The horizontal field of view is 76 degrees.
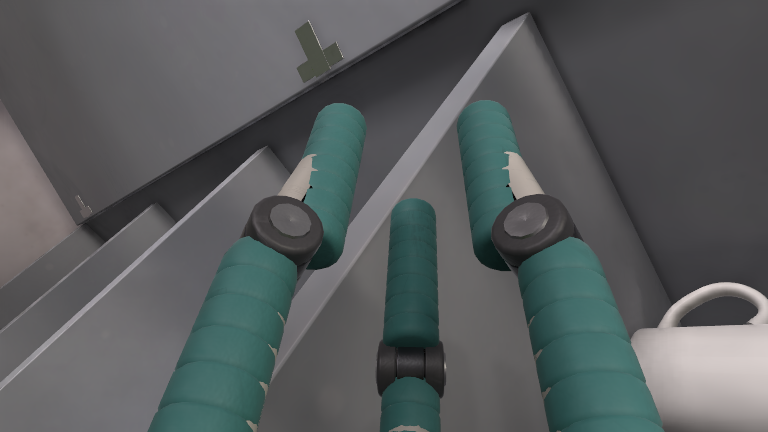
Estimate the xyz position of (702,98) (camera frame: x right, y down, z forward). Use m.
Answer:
(0.219, -0.081, 0.337)

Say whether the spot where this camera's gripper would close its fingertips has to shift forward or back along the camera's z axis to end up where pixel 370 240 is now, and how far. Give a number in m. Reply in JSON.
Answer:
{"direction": "forward", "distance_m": 0.069}

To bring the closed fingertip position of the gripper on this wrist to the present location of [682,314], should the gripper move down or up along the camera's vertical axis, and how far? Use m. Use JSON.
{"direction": "down", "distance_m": 0.086}

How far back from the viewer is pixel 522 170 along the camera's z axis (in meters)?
0.102

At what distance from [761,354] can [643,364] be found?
6.9 cm

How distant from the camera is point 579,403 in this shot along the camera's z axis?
6.2 cm

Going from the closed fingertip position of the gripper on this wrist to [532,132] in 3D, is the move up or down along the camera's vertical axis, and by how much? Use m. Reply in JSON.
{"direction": "up", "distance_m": 0.046}

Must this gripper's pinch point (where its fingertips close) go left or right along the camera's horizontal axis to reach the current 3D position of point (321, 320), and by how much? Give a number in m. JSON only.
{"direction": "left", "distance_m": 0.029}

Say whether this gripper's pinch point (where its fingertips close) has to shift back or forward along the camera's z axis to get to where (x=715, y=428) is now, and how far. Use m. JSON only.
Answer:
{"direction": "forward", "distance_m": 0.189}

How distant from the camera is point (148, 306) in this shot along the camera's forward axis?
462mm

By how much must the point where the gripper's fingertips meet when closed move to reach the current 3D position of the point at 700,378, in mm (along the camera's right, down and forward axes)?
(200, 115, 191)

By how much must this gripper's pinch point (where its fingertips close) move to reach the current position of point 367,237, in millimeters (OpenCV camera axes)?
(-14, 18, 70)

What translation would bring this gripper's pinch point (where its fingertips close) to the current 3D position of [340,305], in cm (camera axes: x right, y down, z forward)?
(-2.3, 4.2, 5.2)

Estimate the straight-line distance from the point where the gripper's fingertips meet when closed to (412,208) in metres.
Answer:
0.017

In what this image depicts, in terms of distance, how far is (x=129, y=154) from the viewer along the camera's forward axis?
2.478 ft

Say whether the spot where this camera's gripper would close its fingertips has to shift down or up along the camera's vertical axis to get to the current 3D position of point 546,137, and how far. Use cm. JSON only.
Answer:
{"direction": "up", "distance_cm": 4.4}

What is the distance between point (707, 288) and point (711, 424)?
4.09 inches

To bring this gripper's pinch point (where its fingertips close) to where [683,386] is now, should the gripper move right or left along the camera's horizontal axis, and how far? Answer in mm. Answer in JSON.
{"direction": "right", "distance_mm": 192}

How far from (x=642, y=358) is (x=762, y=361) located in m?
0.070

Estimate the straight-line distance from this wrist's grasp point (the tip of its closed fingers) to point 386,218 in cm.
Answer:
7.8
